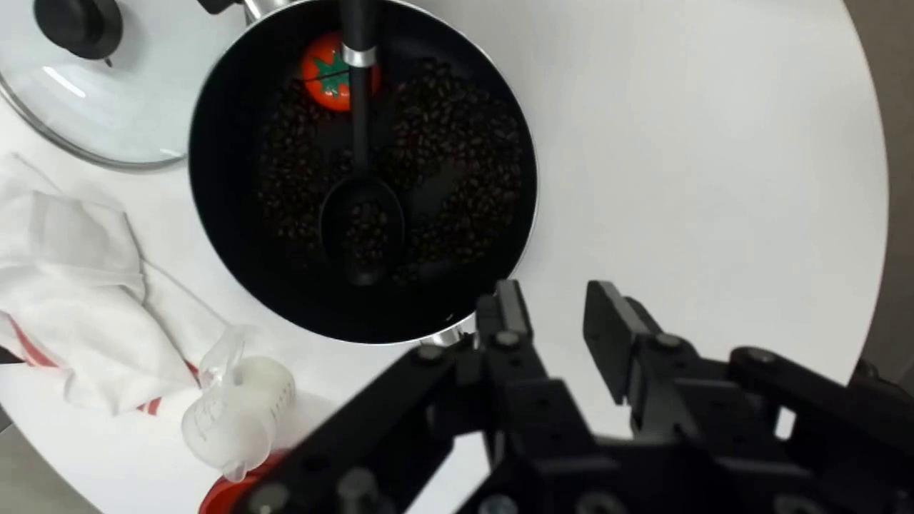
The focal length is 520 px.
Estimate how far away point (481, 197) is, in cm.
43.3
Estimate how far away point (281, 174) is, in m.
0.430
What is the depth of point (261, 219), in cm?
43.8
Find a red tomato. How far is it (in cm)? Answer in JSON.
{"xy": [332, 71], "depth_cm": 38.9}
